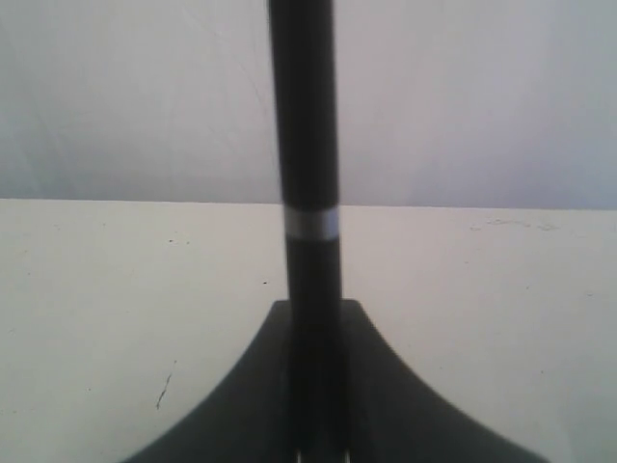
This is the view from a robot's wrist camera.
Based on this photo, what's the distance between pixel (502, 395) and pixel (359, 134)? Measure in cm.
It comes to 34.9 cm.
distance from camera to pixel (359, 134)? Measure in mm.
It's roughly 598 mm from the lens.
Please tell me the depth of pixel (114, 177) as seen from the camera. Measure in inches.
About 27.3 in.
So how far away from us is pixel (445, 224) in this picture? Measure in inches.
Close to 20.8 in.
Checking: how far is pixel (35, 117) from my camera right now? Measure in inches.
25.7 in, roughly.
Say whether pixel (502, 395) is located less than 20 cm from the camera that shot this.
No.
